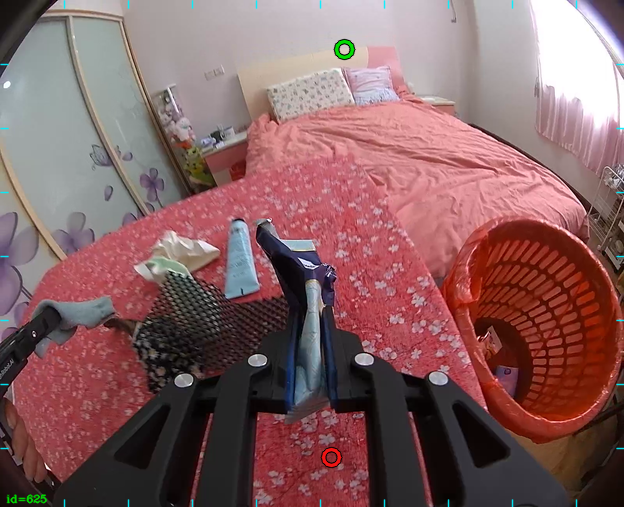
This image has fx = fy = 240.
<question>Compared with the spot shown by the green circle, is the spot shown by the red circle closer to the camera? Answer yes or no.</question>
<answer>yes</answer>
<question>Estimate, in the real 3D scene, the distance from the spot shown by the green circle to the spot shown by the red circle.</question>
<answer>approx. 2430 mm</answer>
